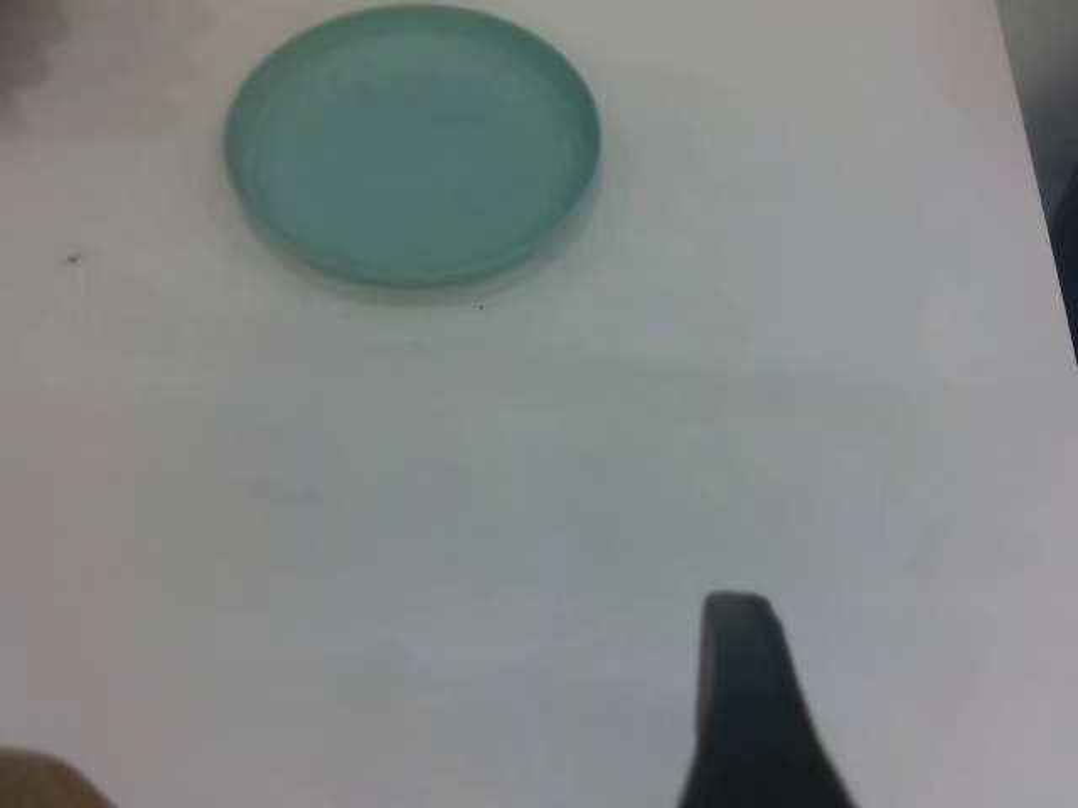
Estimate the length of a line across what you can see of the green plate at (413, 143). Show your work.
Actual size ~ 20.5 cm
Edge pixels: (226, 145), (598, 145)
Size in the image = 598 - 226 = 372 px
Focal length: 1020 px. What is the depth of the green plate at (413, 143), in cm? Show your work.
Distance = focal length * actual size / size in the image = 1020 * 20.5 / 372 = 56.2 cm
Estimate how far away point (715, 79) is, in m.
0.62
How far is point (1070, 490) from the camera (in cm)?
48.1
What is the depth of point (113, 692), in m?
0.42
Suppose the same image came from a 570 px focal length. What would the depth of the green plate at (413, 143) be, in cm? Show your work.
Distance = focal length * actual size / size in the image = 570 * 20.5 / 372 = 31.4 cm
